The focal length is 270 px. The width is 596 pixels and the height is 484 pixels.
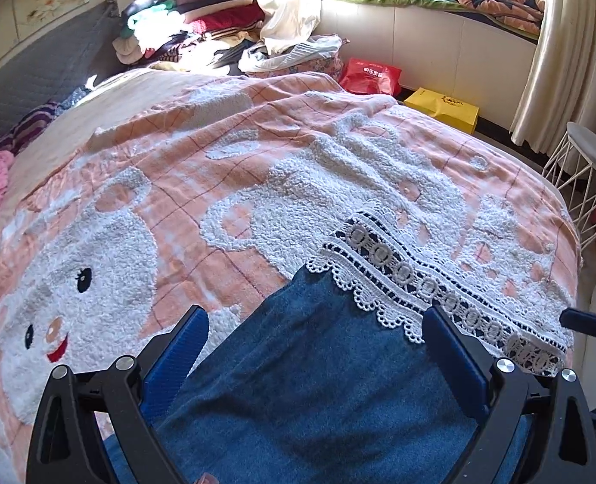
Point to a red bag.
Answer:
(370, 76)

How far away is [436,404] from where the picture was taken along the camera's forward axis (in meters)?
0.12

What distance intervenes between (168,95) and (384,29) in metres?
1.29

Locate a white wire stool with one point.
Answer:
(594, 169)

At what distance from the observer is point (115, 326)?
0.17 m

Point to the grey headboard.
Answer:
(42, 70)

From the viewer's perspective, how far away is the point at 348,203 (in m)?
0.22

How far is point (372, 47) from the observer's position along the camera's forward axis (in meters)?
1.20

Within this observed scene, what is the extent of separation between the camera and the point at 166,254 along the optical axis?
0.21 m

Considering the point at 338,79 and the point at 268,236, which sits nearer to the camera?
the point at 268,236

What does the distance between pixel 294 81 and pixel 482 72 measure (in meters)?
1.22

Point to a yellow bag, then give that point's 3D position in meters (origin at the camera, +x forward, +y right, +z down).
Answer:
[443, 109], at (1.024, 0.695, -0.643)

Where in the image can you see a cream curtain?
(581, 48)

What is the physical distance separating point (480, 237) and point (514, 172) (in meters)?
0.13

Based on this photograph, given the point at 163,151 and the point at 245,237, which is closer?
the point at 245,237

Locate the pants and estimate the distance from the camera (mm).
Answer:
[322, 393], 124 mm

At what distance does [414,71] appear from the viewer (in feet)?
3.79

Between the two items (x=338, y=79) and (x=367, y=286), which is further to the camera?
(x=338, y=79)

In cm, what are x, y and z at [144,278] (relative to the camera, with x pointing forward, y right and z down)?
(20.1, -13.3, 3.2)

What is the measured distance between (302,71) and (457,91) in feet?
2.75

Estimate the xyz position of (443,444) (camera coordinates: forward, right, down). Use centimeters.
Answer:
(9.9, 7.9, 11.5)

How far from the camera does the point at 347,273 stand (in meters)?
0.16

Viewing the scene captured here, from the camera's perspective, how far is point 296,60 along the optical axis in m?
1.08
